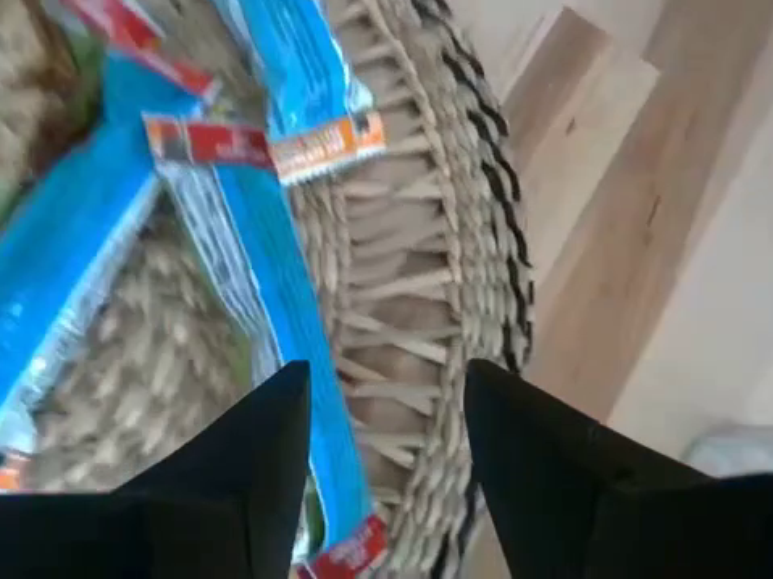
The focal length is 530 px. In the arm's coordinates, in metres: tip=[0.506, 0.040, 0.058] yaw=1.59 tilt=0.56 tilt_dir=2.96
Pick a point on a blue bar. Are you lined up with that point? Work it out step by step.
Blue bar: pixel (279, 305)
Spot straight below the gripper: (348, 381)
Error right in the picture ≈ -0.022 m
Error up in the picture ≈ 0.019 m
Picture right, in the arm's axes = (cos(yaw), sin(yaw)) = (cos(1.59), sin(1.59)) = (-0.019, 1.000)
Picture up, in the arm's axes = (-sin(yaw), cos(yaw)) = (-1.000, -0.019)
Move = error right * picture right + error up * picture up = -0.022 * (-0.019, 1.000) + 0.019 * (-1.000, -0.019) = (-0.019, -0.022) m
Target = tip + move = (0.506, 0.040) + (-0.019, -0.022) = (0.487, 0.018) m
Length of the move = sqrt((-0.019)^2 + (-0.022)^2) = 0.029 m
Lined up (within 0.02 m)? 0.029 >= 0.02, so no
